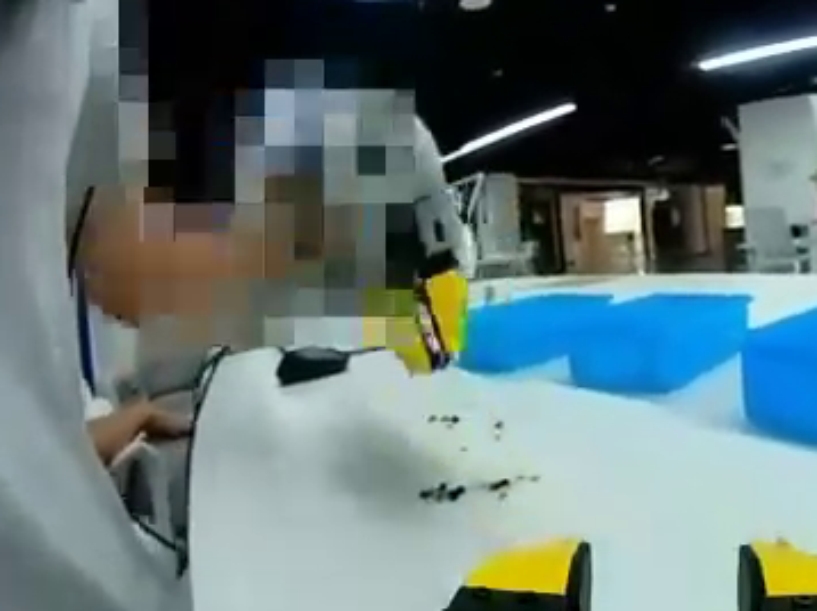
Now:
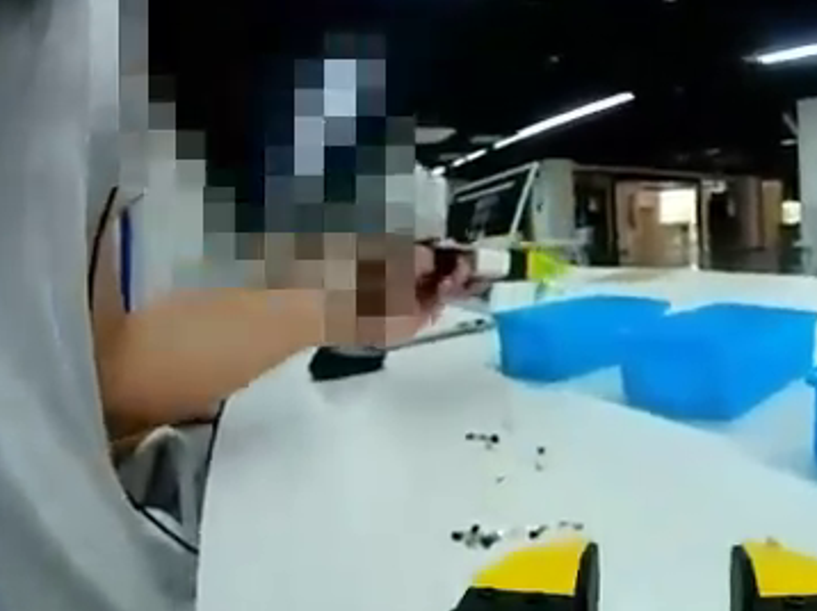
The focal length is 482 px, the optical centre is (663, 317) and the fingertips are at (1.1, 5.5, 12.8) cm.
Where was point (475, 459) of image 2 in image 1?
[439, 436]
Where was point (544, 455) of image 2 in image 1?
[501, 428]
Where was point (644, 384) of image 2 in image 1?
[591, 367]
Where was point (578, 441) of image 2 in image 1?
[532, 416]
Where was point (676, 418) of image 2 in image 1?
[620, 393]
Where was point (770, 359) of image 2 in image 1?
[707, 338]
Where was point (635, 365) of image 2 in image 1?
[582, 353]
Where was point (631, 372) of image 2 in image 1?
[578, 359]
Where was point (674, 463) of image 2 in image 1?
[620, 429]
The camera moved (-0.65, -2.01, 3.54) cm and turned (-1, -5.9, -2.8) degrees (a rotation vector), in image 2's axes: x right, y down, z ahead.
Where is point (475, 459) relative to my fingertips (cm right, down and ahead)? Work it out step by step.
Match in image 1: (439, 436)
Lens distortion: noticeable, but triangulation still works here
Corrected for the turn = (439, 436) rotated by (1, 5.9, 2.8) degrees = (493, 413)
Parallax in y = 413 - 459 = -46 px
Pixels from centre = 413 - 317 = 96 px
Depth = (focal length * move down - pixels from centre * move ahead) / parallax = (482 * (-2.01) - 96 * 3.54) / (-46) = (-968.82 - 339.84) / (-46) = -1308.66 / (-46) = 28.4 cm
Right of the camera: about -12.1 cm
Down from the camera: about 9.2 cm
Offset = (right, down, depth) - fingertips = (-12.1, 9.2, 28.4) - (1.1, 5.5, 12.8) = (-13.2, 3.7, 15.6) cm
If I closed now, would that point be between the fingertips? no
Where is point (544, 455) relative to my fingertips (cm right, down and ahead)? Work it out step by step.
Match in image 1: (501, 428)
Lens distortion: small
Corrected for the turn = (501, 428) rotated by (1, 5.9, 2.8) degrees = (550, 410)
Parallax in y = 410 - 455 = -45 px
Pixels from centre = 410 - 317 = 93 px
Depth = (focal length * move down - pixels from centre * move ahead) / parallax = (482 * (-2.01) - 93 * 3.54) / (-45) = (-968.82 - 329.22) / (-45) = -1298.04 / (-45) = 28.8 cm
Right of the camera: about -7.5 cm
Down from the camera: about 8.7 cm
Offset = (right, down, depth) - fingertips = (-7.5, 8.7, 28.8) - (1.1, 5.5, 12.8) = (-8.6, 3.2, 16.0) cm
If I closed now, would that point be between the fingertips? no
